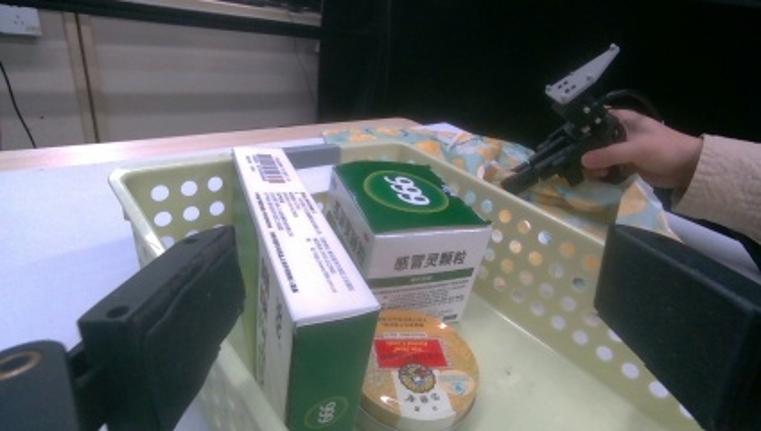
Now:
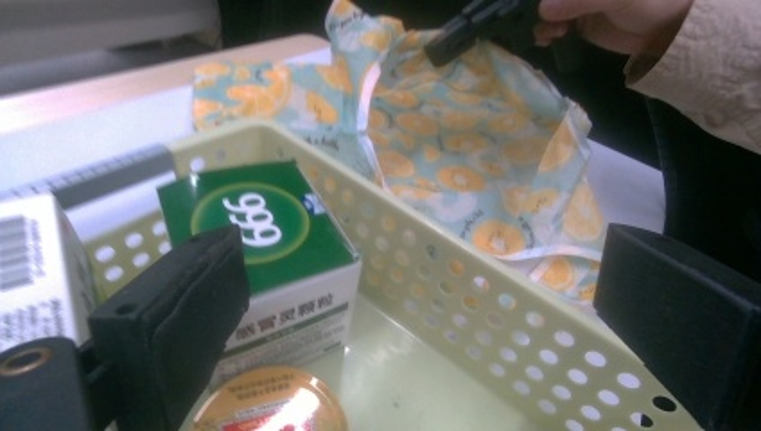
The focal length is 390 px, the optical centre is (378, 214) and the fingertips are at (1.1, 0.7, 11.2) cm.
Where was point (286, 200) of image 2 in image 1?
[428, 185]
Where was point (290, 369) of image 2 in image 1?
[423, 316]
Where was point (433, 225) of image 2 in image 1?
[545, 213]
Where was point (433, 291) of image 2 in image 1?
[542, 276]
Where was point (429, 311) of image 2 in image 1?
[537, 297]
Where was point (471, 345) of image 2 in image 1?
[578, 329]
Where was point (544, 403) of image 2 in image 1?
[653, 387]
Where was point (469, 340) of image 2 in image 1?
[576, 324]
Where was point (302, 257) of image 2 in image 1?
[446, 215]
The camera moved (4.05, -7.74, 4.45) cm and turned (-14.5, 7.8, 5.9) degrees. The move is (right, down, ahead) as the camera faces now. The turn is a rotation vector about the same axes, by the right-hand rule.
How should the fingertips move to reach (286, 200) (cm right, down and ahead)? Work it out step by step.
In image 1: (428, 185)
Lens distortion: small
Without the rotation = (428, 185) rotated by (14.5, -7.8, -5.9) degrees = (367, 80)
Shift in y = 80 - 200 = -120 px
Pixels from centre = 80 - 214 = -134 px
Depth = (focal length * move down - pixels from centre * move ahead) / shift = (390 * (-7.74) - (-134) * 4.45) / (-120) = (-3018.6 - (-596.3)) / (-120) = -2422.3 / (-120) = 20.2 cm
Right of the camera = (x - centre x) * depth / focal length = (286 - 378) * 20.2 / 390 = -4.8 cm
Down from the camera = (y - centre y) * depth / focal length = (200 - 214) * 20.2 / 390 = -0.7 cm
Offset = (right, down, depth) - fingertips = (-4.8, -0.7, 20.2) - (1.1, 0.7, 11.2) = (-5.9, -1.4, 9.0) cm
If I closed now, would that point be between the fingertips? no
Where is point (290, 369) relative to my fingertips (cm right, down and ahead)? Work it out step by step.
In image 1: (423, 316)
Lens distortion: small
Without the rotation = (423, 316) rotated by (14.5, -7.8, -5.9) degrees = (374, 212)
Shift in y = 212 - 369 = -157 px
Pixels from centre = 212 - 214 = -2 px
Depth = (focal length * move down - pixels from centre * move ahead) / shift = (390 * (-7.74) - (-2) * 4.45) / (-157) = (-3018.6 - (-8.9)) / (-157) = -3009.7 / (-157) = 19.2 cm
Right of the camera = (x - centre x) * depth / focal length = (290 - 378) * 19.2 / 390 = -4.3 cm
Down from the camera = (y - centre y) * depth / focal length = (369 - 214) * 19.2 / 390 = 7.6 cm
Offset = (right, down, depth) - fingertips = (-4.3, 7.6, 19.2) - (1.1, 0.7, 11.2) = (-5.4, 6.9, 8.0) cm
If I closed now, would that point be between the fingertips? no
